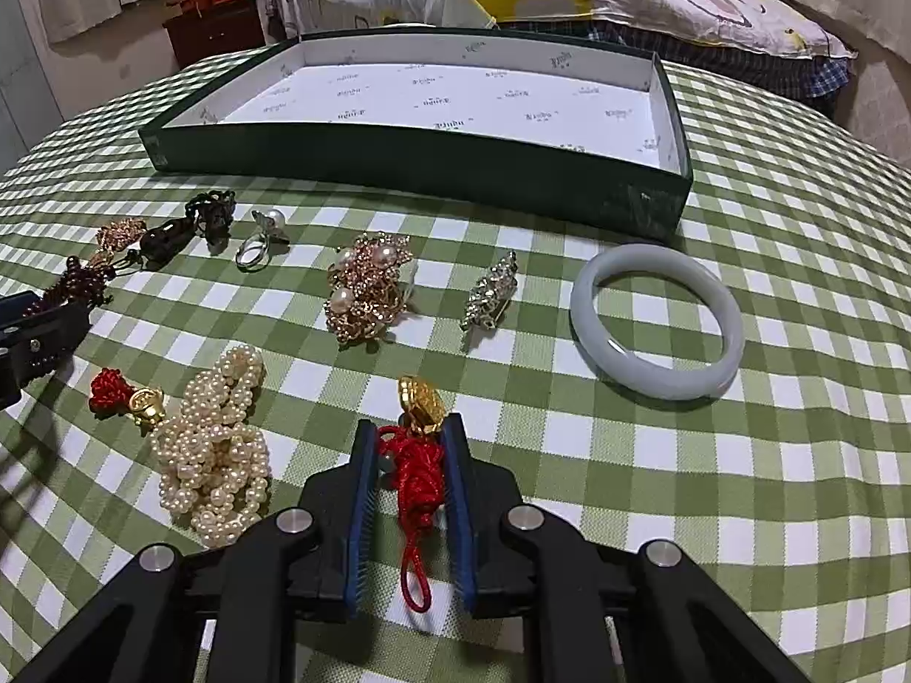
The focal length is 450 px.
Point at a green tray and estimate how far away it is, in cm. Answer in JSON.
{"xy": [422, 163], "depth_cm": 19.7}
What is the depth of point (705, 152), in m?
0.225
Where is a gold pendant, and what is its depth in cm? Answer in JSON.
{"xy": [420, 403], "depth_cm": 12.7}
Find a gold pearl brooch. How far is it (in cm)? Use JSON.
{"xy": [370, 289], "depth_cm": 15.4}
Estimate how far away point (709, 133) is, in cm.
24.2
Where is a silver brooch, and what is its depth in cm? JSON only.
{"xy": [490, 289], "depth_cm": 15.5}
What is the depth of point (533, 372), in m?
0.140
